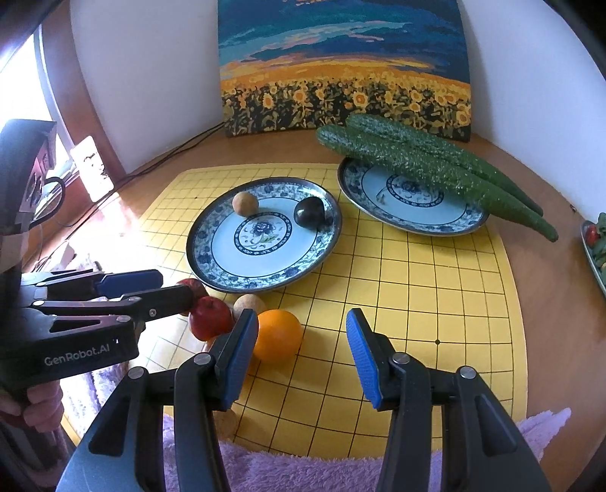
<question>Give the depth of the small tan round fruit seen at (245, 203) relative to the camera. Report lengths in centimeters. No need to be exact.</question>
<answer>About 22 centimeters</answer>
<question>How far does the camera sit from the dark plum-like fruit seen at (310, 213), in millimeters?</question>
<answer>About 196 millimeters</answer>
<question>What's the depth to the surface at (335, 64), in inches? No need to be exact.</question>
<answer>About 12 inches</answer>
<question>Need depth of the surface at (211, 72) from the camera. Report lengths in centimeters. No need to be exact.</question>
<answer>About 38 centimeters</answer>
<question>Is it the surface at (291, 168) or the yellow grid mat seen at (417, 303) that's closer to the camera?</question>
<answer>The yellow grid mat seen at (417, 303)</answer>
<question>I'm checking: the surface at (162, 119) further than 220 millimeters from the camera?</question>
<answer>Yes</answer>
